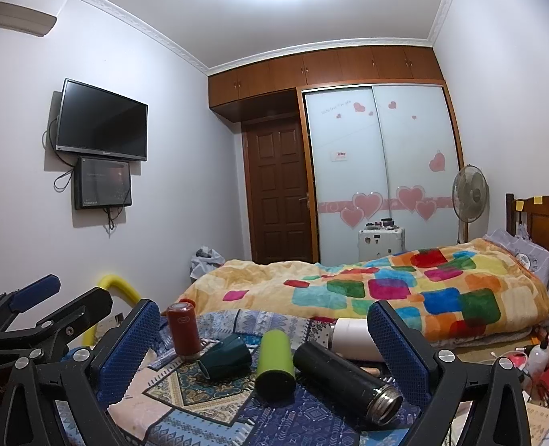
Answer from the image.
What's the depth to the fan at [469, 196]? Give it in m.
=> 1.406m
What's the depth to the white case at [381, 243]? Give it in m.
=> 1.785m
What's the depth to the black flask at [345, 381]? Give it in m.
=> 0.289m
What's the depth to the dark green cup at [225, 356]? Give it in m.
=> 0.391m
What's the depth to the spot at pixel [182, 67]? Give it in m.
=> 2.014m
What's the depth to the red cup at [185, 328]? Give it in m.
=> 0.446m
